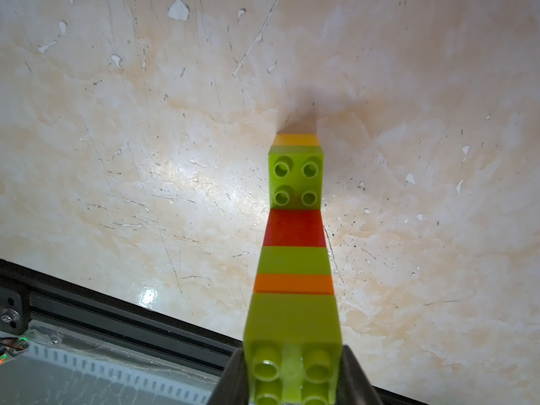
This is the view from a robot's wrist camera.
To grasp the small lime green square brick @ (291, 336), the gripper must open about 1.2 inches.
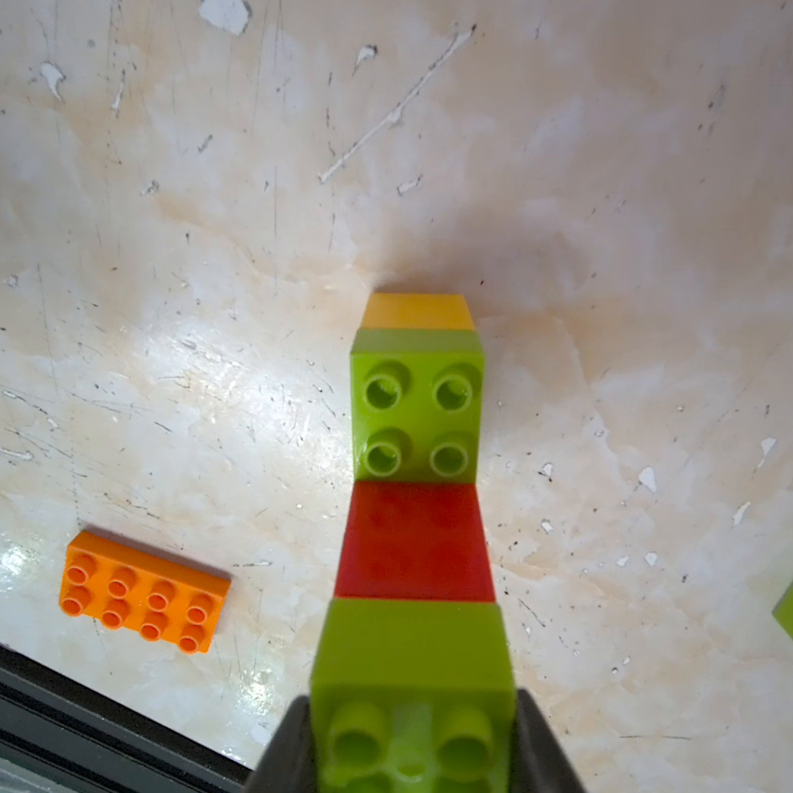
To grasp the orange brick @ (133, 591), the gripper must open about 1.3 inches.
